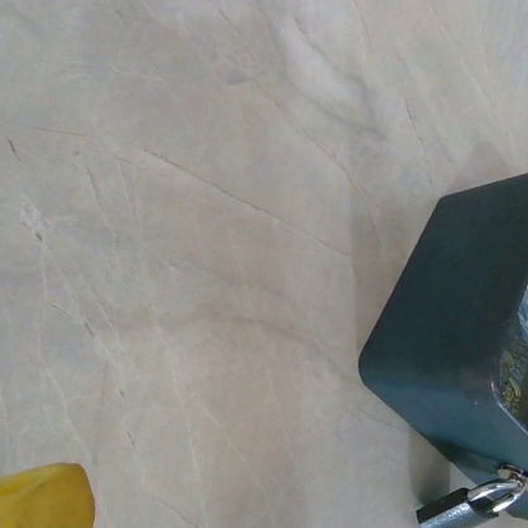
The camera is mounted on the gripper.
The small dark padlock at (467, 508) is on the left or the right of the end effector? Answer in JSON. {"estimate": "right"}
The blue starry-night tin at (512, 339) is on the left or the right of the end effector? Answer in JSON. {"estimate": "right"}
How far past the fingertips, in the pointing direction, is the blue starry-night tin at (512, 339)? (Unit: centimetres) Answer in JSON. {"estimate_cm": 9}
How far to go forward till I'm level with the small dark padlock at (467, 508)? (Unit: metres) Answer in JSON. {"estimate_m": 0.10}
